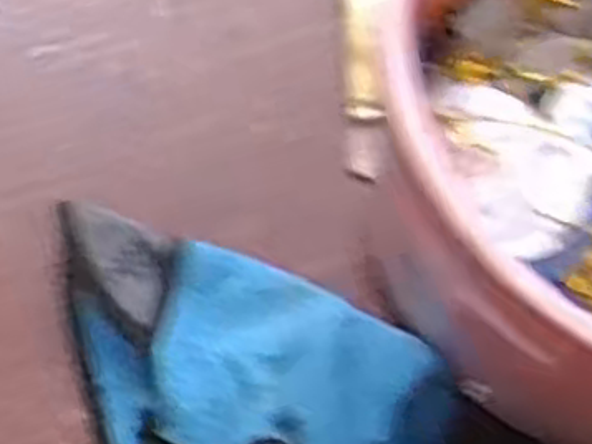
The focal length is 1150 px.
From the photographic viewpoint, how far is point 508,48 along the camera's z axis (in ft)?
1.299

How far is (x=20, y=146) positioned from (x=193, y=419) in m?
0.140

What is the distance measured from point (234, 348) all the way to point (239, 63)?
12.7cm

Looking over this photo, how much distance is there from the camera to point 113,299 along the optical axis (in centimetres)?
41.3

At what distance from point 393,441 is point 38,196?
169 millimetres

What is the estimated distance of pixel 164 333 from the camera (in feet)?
1.347

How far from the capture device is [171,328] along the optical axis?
0.412 m

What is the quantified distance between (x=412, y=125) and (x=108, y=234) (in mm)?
147

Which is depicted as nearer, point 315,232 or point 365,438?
point 365,438

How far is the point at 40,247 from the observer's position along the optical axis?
1.456 feet

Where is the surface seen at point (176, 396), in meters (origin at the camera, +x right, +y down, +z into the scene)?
(-0.041, 0.060, 0.399)

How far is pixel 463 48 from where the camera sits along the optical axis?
39.5 cm

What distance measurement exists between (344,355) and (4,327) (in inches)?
5.05

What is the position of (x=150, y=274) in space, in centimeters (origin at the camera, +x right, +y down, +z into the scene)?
(-5.4, 1.9, 42.1)

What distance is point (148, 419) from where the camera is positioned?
410 millimetres

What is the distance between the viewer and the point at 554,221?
0.350 meters

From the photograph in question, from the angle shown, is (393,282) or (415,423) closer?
(415,423)

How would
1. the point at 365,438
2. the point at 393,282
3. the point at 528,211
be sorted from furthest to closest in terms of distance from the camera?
the point at 393,282 → the point at 365,438 → the point at 528,211

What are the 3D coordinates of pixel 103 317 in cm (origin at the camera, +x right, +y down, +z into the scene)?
(-7.0, 3.4, 41.6)

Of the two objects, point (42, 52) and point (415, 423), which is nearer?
point (415, 423)

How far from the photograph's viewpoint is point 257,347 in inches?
16.21

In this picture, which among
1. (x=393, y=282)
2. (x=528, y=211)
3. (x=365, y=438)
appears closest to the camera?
(x=528, y=211)

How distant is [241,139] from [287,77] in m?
0.033
